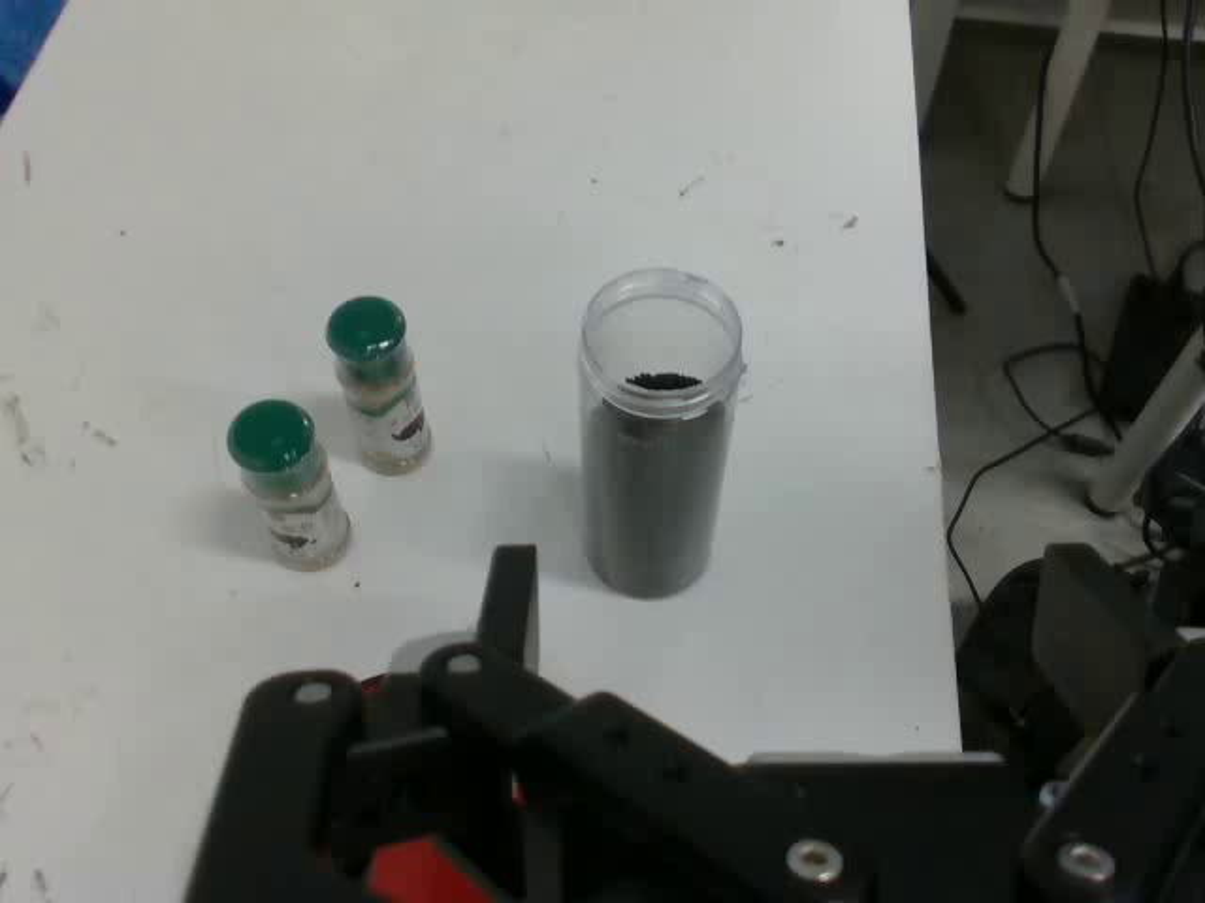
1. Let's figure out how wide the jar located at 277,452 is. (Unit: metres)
Close to 0.033 m.
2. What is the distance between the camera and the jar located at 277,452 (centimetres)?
49.1 cm.
